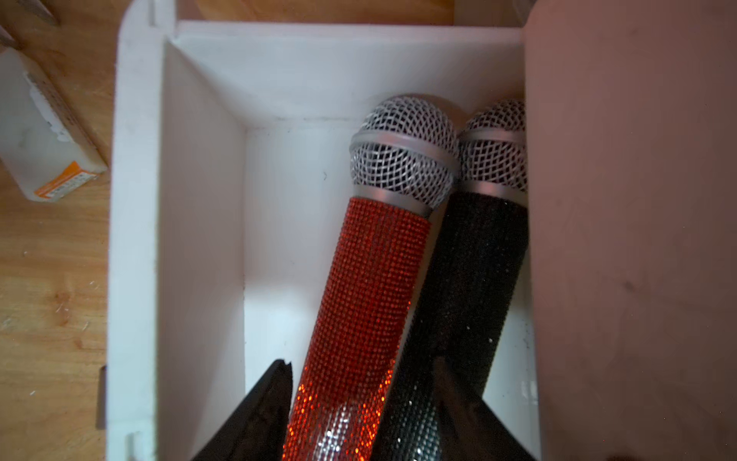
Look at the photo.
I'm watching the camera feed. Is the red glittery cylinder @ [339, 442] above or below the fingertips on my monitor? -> Below.
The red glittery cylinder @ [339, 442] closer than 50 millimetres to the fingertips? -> Yes.
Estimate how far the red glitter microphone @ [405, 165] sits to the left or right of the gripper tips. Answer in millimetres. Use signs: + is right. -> 15
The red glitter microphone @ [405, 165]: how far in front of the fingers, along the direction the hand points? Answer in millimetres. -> 35
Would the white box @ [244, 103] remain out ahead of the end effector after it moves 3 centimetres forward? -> Yes.
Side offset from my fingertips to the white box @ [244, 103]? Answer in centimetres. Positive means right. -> -5.7
